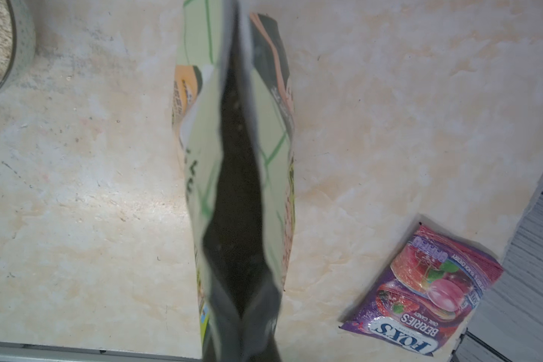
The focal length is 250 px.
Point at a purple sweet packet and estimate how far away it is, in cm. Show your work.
Position in the image: (425, 284)
Edge pixels: (388, 342), (465, 243)
Size in the image = √((465 − 388)² + (342 − 243)²) = 125 px
Real size ≈ 14.6 cm
Depth = focal length × real size ÷ size in the image = 250 × 14.6 ÷ 125 = 29.2 cm
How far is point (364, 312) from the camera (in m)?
0.310
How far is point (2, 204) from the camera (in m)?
0.270
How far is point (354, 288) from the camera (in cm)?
31.5
